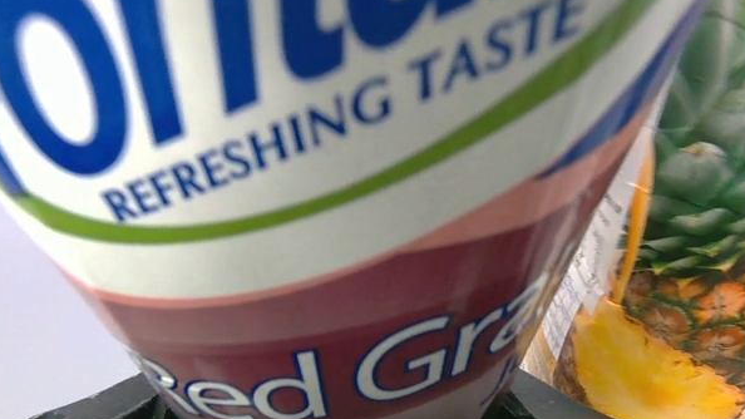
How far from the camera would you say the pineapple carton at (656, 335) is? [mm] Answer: 133 mm.
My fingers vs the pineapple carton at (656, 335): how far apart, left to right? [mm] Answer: 84 mm right.
